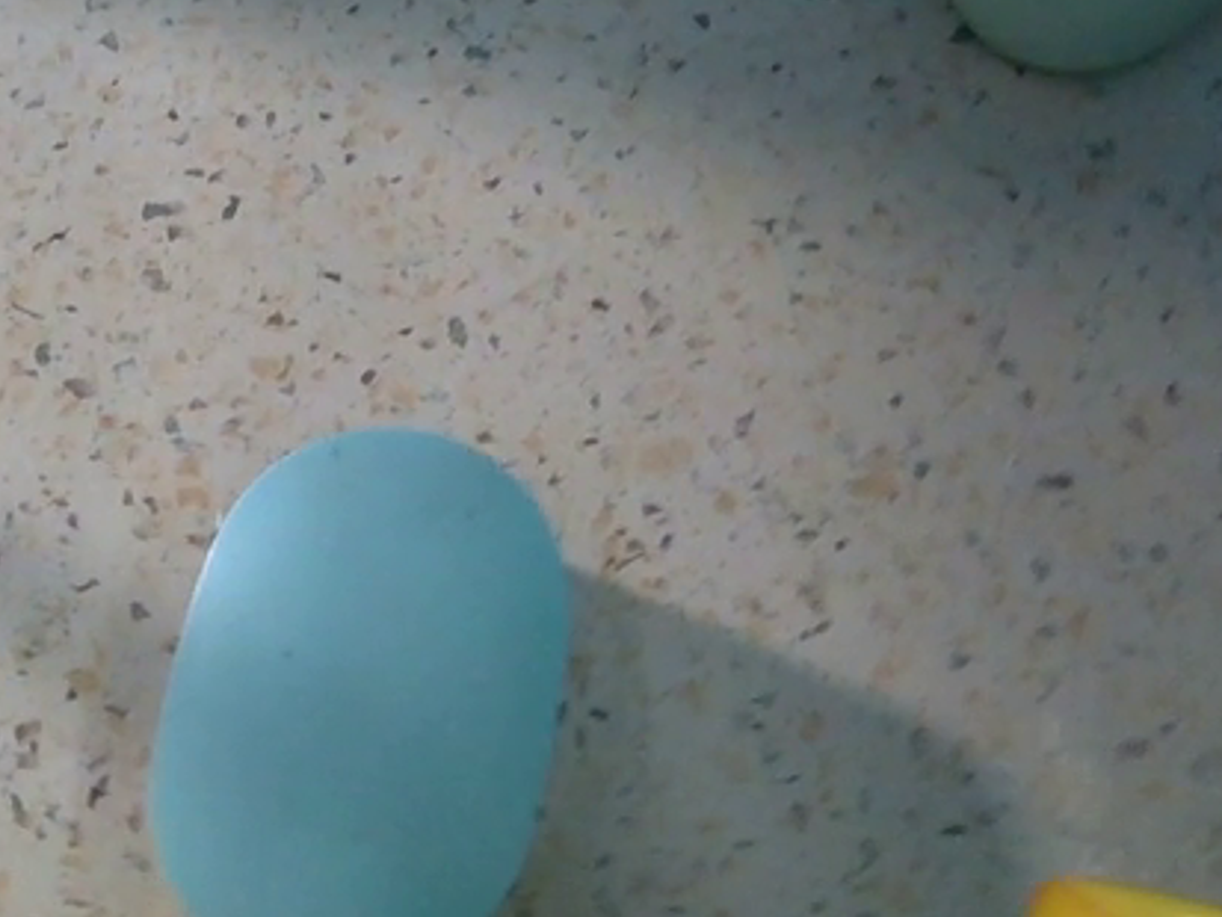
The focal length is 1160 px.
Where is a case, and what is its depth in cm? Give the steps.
Location: (365, 705)
Edges: (172, 669), (552, 745)
Size in the image = √((552 - 172)² + (745 - 669)²) = 388 px
Physical size ≈ 3.9 cm
Distance from the camera = focal length × physical size / size in the image = 1160 × 3.9 / 388 = 11.7 cm
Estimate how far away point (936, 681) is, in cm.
14.4
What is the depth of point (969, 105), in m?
0.172
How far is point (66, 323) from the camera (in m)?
0.161
